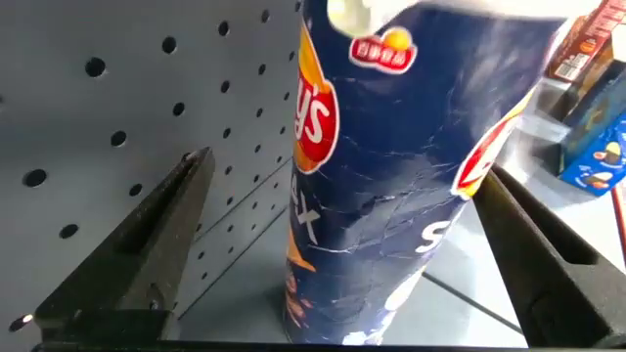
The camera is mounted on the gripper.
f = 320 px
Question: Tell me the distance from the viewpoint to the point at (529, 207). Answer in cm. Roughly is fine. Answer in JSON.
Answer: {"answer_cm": 9}

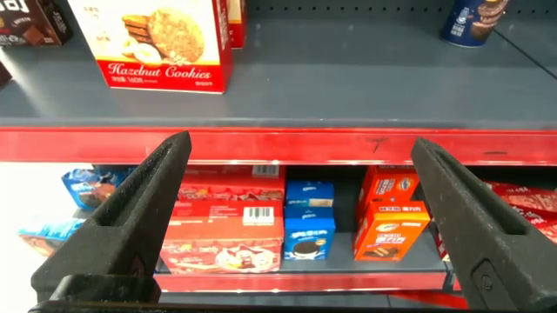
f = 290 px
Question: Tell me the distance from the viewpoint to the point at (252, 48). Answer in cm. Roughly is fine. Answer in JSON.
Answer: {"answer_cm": 41}

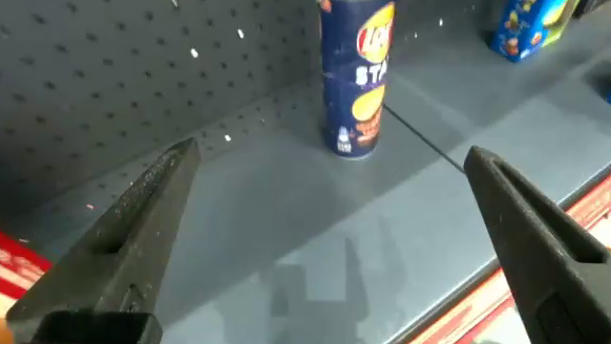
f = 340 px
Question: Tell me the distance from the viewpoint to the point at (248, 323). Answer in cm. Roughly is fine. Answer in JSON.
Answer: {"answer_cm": 30}

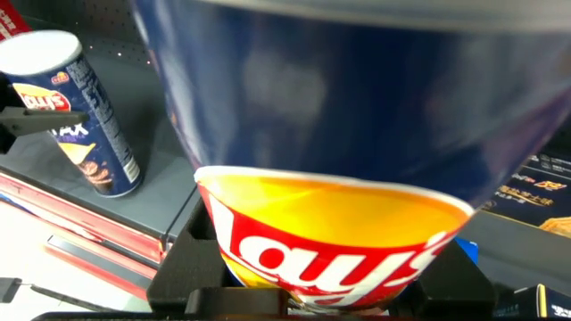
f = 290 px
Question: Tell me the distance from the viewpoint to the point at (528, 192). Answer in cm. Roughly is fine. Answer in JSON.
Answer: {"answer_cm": 34}

